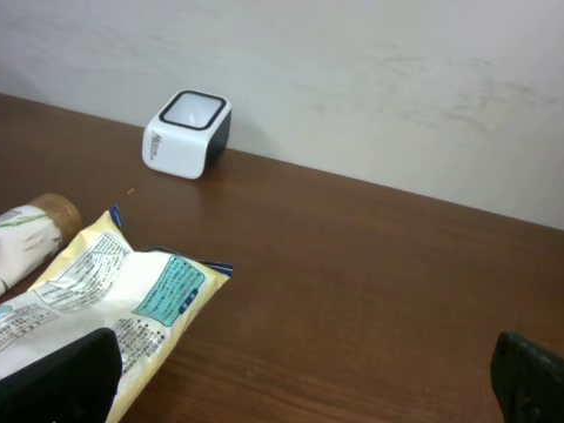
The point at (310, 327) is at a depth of thirty-three centimetres.
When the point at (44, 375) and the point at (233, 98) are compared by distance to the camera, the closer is the point at (44, 375).
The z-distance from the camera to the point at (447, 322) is thirty-six centimetres.
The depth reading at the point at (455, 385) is thirty centimetres.
